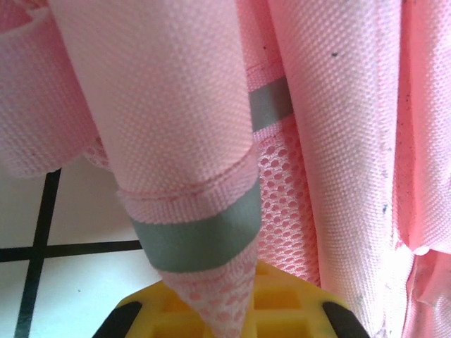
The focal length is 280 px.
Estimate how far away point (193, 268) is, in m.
0.06
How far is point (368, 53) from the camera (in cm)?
6.3
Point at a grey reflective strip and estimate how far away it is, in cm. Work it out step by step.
Position in the image: (271, 105)
Edges: (261, 88), (278, 120)
Apparent size = √((278 - 261)² + (120 - 88)²) = 36 px
Actual size ≈ 1.0 cm
Depth = focal length × actual size / apparent size = 280 × 1.0 / 36 = 7.8 cm
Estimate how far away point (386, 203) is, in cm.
8.1
